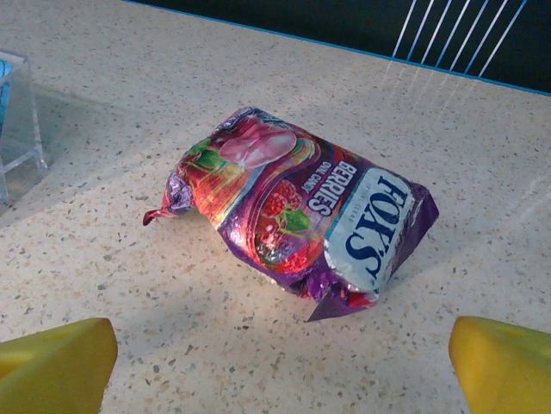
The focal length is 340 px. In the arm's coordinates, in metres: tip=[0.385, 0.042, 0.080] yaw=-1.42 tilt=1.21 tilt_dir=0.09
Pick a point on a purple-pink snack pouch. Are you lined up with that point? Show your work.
Purple-pink snack pouch: at (318, 217)
Spot straight below the gripper: (257, 401)
Gap right in the picture: about 0.021 m
Gap up in the picture: about 0.064 m
Picture right, in the arm's axes = (cos(yaw), sin(yaw)) = (cos(-1.42), sin(-1.42)) = (0.150, -0.989)
Picture up, in the arm's axes = (-sin(yaw), cos(yaw)) = (0.989, 0.150)
Move = gap right * picture right + gap up * picture up = 0.021 * (0.150, -0.989) + 0.064 * (0.989, 0.150) = (0.066, -0.011) m
Target = tip + move = (0.385, 0.042) + (0.066, -0.011) = (0.451, 0.031) m
Distance to move = sqrt(0.066^2 + (-0.011)^2) = 0.067 m
Lined up (within 0.02 m)? 0.067 >= 0.02, so no
